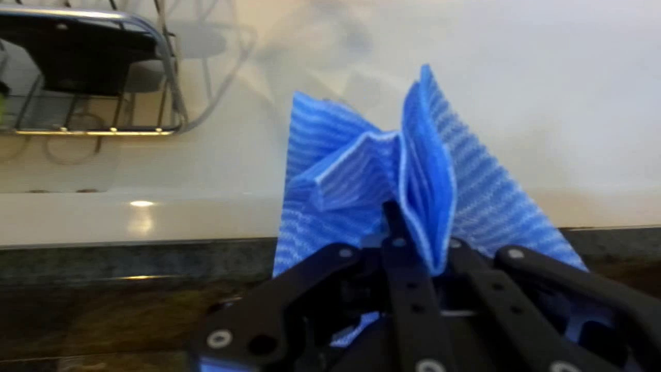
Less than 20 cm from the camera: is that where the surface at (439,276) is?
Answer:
yes
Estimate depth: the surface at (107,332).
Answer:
25.1 cm
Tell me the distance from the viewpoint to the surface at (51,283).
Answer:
18.0 cm
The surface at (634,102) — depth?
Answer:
26.8 cm
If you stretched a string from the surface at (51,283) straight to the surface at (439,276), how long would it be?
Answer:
17.9 cm
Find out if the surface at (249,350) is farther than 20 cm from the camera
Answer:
no
